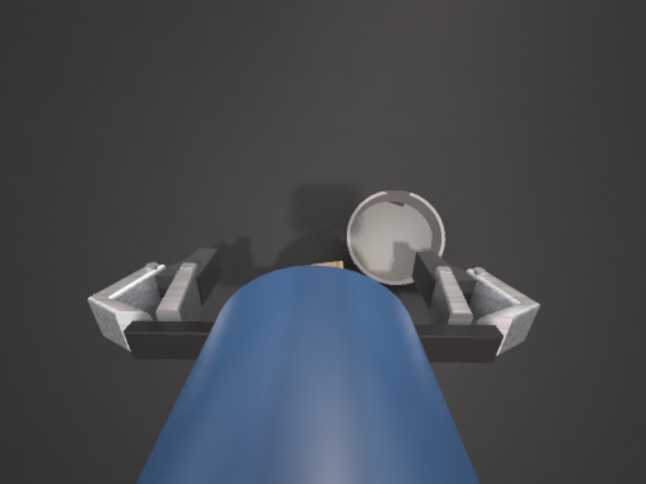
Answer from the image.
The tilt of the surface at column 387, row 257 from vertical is 90°.
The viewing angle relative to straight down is 11°.
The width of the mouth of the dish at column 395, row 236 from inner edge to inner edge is 6 cm.
